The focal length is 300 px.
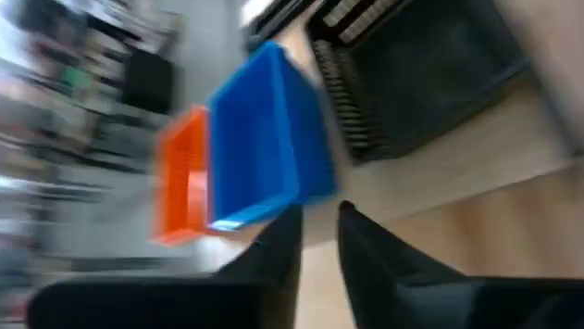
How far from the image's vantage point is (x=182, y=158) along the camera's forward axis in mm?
433

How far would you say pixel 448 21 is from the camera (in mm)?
225

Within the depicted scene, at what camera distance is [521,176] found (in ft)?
0.567

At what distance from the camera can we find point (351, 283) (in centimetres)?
8.1

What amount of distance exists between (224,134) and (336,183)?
0.138 metres

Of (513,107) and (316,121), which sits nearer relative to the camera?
(513,107)

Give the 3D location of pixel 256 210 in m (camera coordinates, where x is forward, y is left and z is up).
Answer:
(0.248, 0.029, -0.038)

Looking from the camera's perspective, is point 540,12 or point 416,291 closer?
point 416,291

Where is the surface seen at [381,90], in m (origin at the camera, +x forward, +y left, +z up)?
(0.259, -0.078, 0.064)

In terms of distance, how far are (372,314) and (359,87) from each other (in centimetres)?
24.1

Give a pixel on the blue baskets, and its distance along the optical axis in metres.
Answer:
(266,136), 0.340 metres

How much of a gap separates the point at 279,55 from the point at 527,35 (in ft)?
0.580

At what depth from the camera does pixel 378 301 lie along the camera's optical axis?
6.4cm

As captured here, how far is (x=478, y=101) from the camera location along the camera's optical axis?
7.22 inches

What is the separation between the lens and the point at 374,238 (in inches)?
2.92

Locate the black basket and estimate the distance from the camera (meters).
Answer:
[414, 71], 0.239 meters

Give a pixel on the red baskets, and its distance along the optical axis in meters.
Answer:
[182,173], 0.430 meters

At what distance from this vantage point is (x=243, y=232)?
0.375 metres

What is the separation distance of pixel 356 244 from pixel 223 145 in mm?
270
